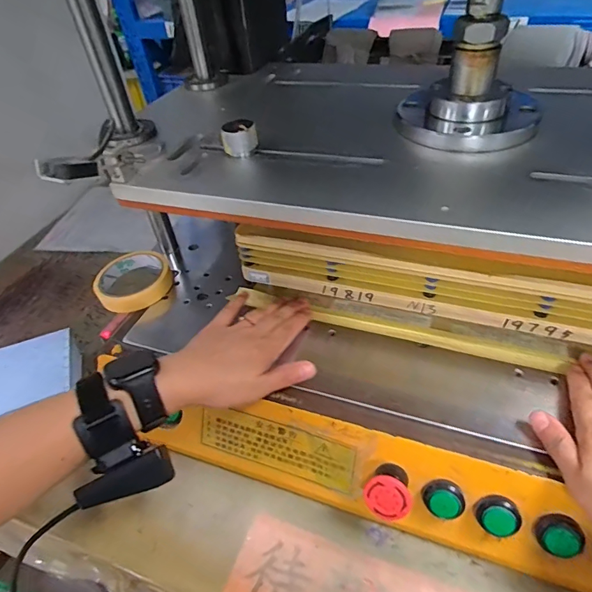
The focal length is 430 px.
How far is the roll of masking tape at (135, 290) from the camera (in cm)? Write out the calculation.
Opposite edges: (92, 283), (173, 283)
True size ~ 10.1 cm
Size in the image = 173 - 92 = 81 px
Depth = focal length * true size / size in the image = 430 * 10.1 / 81 = 53.6 cm
